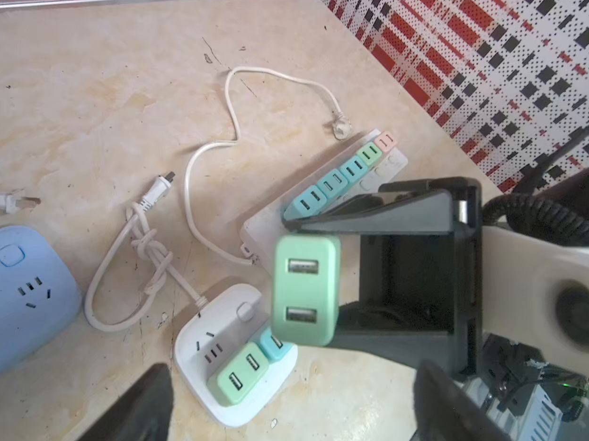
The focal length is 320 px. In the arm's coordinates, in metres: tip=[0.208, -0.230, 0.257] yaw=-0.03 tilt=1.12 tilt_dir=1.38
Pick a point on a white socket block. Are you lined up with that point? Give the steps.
White socket block: at (207, 327)
Spot straight below the gripper: (205, 428)
Gap right in the image ≈ -0.012 m
Gap up in the image ≈ 0.073 m
Image right, in the arm's axes = (cos(yaw), sin(yaw)) = (cos(-0.03), sin(-0.03)) = (1.000, -0.030)
Image up, in the arm's axes = (-sin(yaw), cos(yaw)) = (0.030, 1.000)
Move = gap right * image right + gap up * image up = -0.012 * (1.000, -0.030) + 0.073 * (0.030, 1.000) = (-0.010, 0.073) m
Target = tip + move = (0.208, -0.230) + (-0.010, 0.073) = (0.198, -0.157) m
Length of the move = sqrt((-0.010)^2 + 0.073^2) = 0.074 m
Lined up (within 0.02 m)? 0.074 >= 0.02, so no
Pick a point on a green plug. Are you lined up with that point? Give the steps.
Green plug: at (306, 295)
Spot straight below the gripper: (205, 428)
Gap right in the image ≈ 0.010 m
Gap up in the image ≈ 0.031 m
Image right, in the arm's axes = (cos(yaw), sin(yaw)) = (cos(-0.03), sin(-0.03)) = (1.000, -0.030)
Image up, in the arm's axes = (-sin(yaw), cos(yaw)) = (0.030, 1.000)
Move = gap right * image right + gap up * image up = 0.010 * (1.000, -0.030) + 0.031 * (0.030, 1.000) = (0.011, 0.031) m
Target = tip + move = (0.208, -0.230) + (0.011, 0.031) = (0.219, -0.199) m
Length of the move = sqrt(0.011^2 + 0.031^2) = 0.033 m
Lined up (within 0.02 m)? 0.033 >= 0.02, so no
